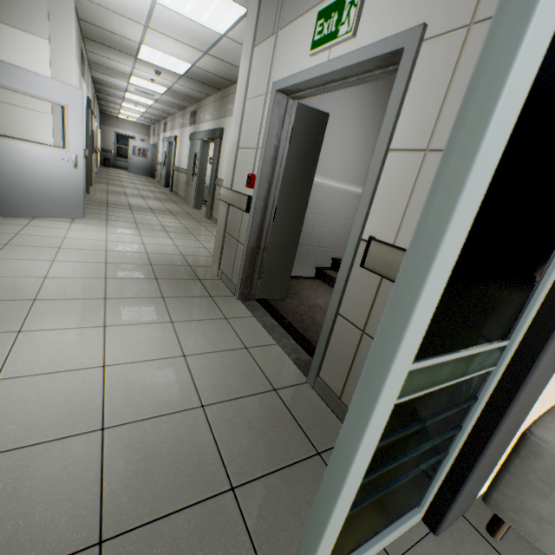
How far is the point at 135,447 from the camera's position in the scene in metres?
1.33

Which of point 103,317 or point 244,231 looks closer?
point 103,317

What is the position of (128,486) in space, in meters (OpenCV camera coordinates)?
(-0.63, 0.88, 1.17)

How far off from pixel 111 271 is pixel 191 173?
7317 mm

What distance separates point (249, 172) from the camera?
3006mm

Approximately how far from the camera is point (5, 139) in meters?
3.85

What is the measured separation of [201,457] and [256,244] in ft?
6.77

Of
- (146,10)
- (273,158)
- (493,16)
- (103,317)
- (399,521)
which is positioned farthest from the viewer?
(146,10)

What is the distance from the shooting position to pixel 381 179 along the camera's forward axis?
155 cm

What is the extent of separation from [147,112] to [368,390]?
54.8 feet

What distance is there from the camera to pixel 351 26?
172 centimetres

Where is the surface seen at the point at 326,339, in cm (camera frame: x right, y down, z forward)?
(33, 42, 188)

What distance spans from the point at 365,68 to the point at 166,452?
2434mm

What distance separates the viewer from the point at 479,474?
3.84ft

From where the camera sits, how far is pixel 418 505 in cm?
127

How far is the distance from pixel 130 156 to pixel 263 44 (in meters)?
18.6

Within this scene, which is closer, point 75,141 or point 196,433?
point 196,433

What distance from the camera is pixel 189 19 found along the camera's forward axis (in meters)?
4.08

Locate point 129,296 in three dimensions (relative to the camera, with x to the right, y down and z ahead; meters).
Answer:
(-1.45, 0.18, 2.71)

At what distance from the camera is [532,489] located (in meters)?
1.13

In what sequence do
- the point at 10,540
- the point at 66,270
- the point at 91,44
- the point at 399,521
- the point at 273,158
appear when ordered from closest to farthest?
the point at 10,540
the point at 399,521
the point at 273,158
the point at 66,270
the point at 91,44

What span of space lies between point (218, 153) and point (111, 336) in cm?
636

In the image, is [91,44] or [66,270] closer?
[66,270]
